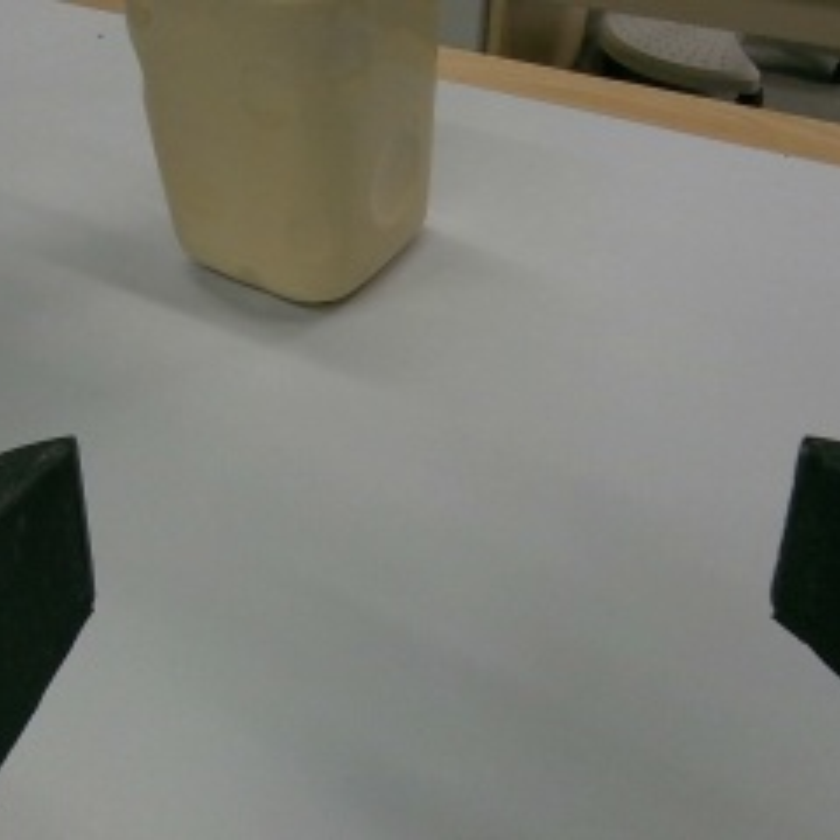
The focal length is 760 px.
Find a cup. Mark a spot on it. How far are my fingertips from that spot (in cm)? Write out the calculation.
Where the fingertips would meet: pixel (422, 463), depth ~ 11.2 cm
Cup: pixel (292, 134), depth ~ 22.4 cm
Ahead = object depth - fingertip depth = 22.4 - 11.2 = 11.2 cm
Right of the fingertips ~ -3.0 cm
Down from the fingertips ~ -9.0 cm
Total distance = sqrt(ahead**2 + right**2 + down**2) = sqrt(11.2**2 + (-3.0)**2 + (-9.0)**2) = 14.7 cm
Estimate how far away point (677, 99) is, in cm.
44.2
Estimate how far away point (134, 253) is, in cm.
30.9
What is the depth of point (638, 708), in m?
0.174
